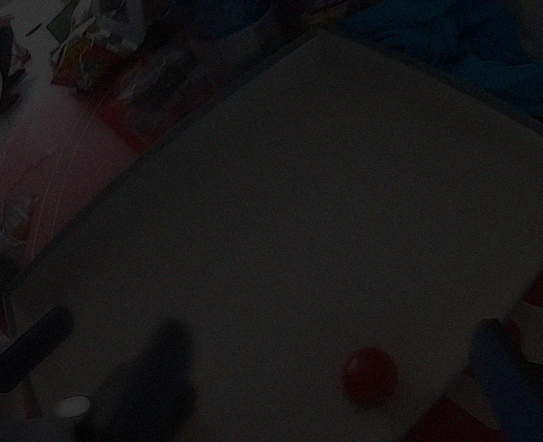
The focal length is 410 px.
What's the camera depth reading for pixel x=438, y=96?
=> 0.207 metres
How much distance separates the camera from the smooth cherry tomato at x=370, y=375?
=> 0.141 metres
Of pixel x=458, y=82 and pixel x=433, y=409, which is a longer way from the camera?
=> Pixel x=458, y=82
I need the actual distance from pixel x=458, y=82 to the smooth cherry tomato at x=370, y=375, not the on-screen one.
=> 0.155 metres
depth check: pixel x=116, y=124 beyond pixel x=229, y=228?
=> Yes
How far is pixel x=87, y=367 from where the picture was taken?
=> 0.210 metres
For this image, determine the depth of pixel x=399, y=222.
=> 0.196 metres
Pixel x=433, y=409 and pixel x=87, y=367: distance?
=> 0.186 metres
